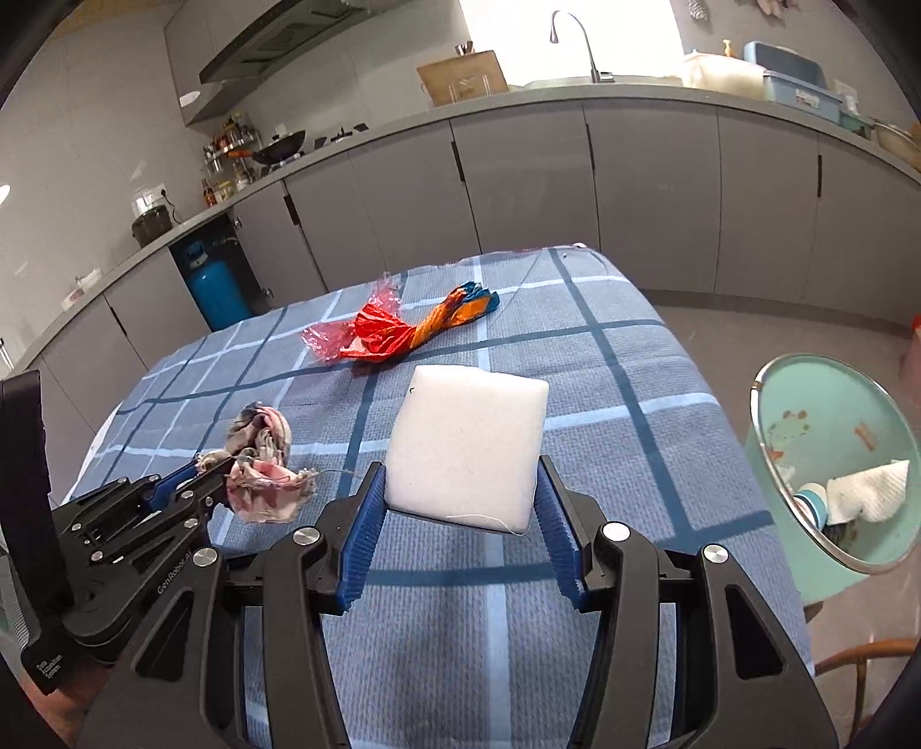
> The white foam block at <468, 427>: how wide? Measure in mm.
50 mm wide.
